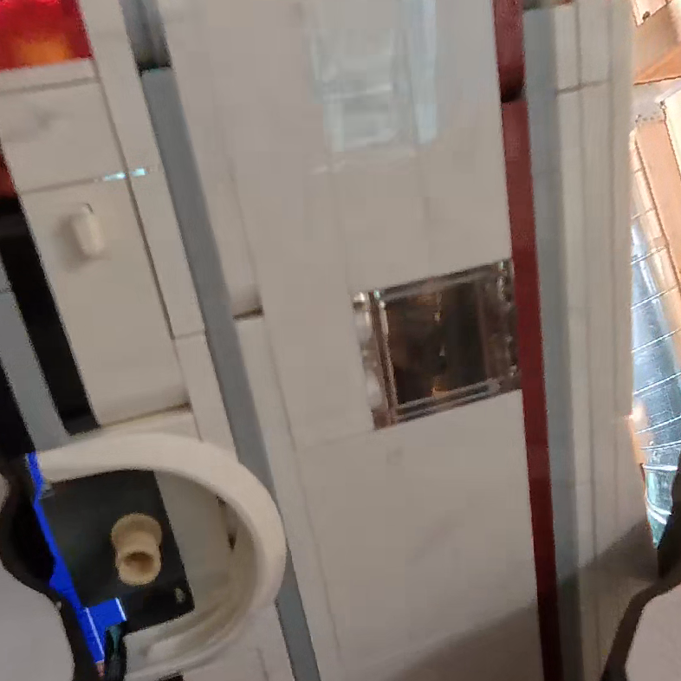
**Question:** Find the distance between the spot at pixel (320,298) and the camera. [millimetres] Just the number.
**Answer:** 79

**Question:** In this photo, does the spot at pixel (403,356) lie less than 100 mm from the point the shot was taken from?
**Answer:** Yes.

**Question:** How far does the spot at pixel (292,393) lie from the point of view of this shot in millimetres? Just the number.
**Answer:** 80

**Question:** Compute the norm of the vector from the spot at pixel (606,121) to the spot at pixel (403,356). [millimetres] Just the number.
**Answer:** 35

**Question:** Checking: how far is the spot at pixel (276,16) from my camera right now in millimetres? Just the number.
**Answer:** 73

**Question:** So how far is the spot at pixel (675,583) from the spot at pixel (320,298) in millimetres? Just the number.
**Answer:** 53

